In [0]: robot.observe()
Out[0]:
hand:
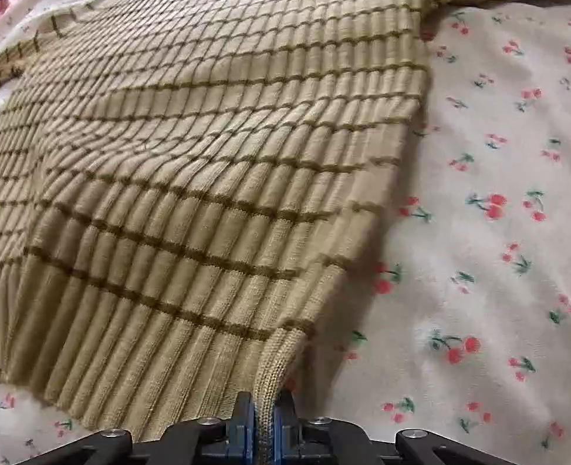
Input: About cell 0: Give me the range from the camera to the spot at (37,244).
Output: approximately 18.8 cm
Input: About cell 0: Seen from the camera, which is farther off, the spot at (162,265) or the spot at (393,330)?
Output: the spot at (162,265)
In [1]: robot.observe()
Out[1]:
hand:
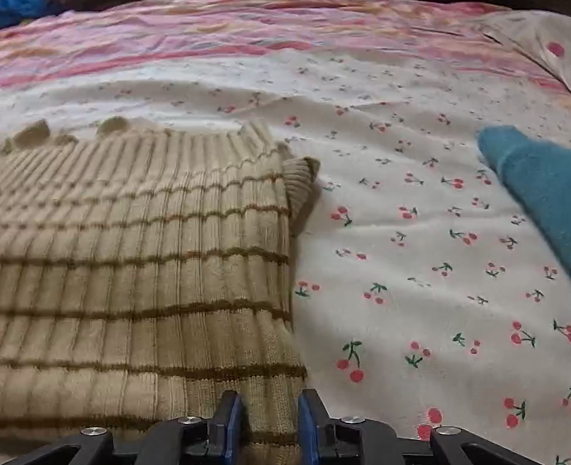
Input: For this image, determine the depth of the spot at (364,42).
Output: approximately 63.8 cm
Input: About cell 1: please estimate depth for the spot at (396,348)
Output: approximately 18.4 cm
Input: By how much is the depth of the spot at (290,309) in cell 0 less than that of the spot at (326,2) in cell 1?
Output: 70.5 cm
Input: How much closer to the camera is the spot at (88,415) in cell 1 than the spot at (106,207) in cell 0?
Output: 5.4 cm
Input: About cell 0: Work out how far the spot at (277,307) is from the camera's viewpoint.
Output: approximately 16.4 cm
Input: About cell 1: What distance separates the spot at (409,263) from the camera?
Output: approximately 23.8 cm
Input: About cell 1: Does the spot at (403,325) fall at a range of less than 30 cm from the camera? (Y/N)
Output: Y
